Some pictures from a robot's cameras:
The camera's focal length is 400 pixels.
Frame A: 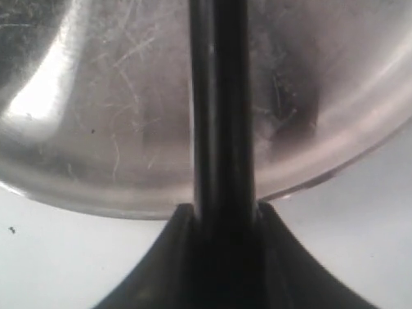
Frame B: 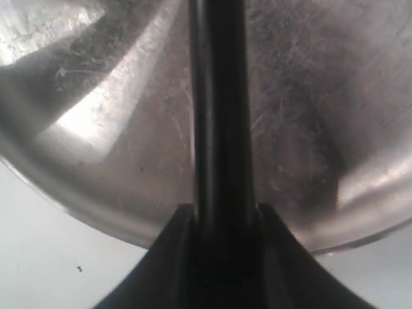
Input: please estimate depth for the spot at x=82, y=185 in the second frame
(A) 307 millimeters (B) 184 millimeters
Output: (B) 184 millimeters
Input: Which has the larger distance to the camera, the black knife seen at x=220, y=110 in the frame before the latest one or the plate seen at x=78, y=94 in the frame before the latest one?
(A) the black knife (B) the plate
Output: (B) the plate
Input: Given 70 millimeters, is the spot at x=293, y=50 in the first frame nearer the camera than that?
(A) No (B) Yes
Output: (A) No
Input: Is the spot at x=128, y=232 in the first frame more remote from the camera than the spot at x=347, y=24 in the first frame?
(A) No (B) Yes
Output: (B) Yes
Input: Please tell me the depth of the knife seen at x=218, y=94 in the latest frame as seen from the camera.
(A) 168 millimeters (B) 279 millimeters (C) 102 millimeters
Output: (C) 102 millimeters
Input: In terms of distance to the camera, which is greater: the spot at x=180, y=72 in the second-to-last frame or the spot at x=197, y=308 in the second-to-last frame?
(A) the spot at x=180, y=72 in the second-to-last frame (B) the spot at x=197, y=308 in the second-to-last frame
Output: (A) the spot at x=180, y=72 in the second-to-last frame
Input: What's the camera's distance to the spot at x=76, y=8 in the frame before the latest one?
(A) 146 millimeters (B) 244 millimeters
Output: (A) 146 millimeters
